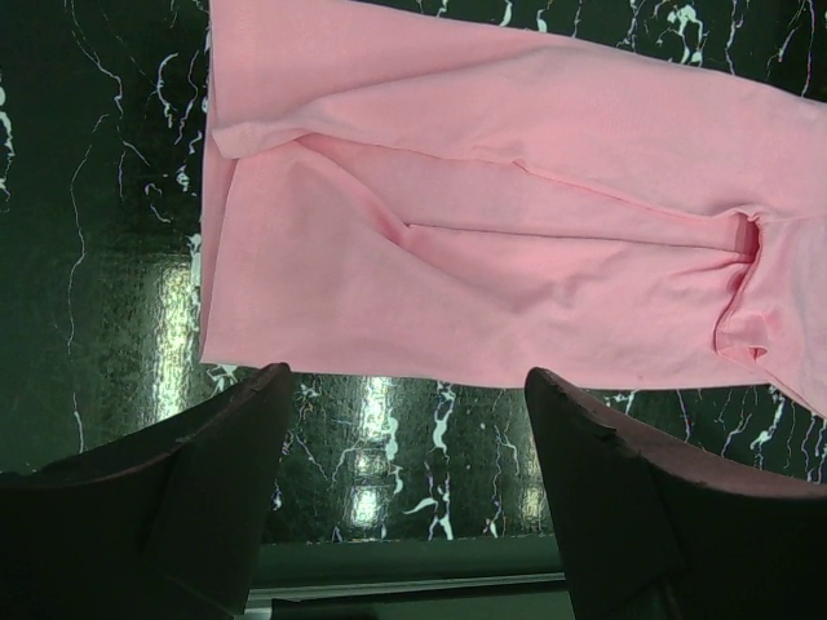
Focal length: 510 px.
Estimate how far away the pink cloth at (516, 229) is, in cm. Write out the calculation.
Actual size ≈ 23.2 cm
Opposite edges: (503, 386), (533, 33)
Size in pixels = √((533 − 503)² + (386 − 33)²) = 354 px
Depth = focal length × actual size / size in pixels = 510 × 23.2 / 354 = 33.4 cm
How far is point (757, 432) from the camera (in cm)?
41.2
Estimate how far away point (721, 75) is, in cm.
36.7
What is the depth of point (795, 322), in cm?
39.7
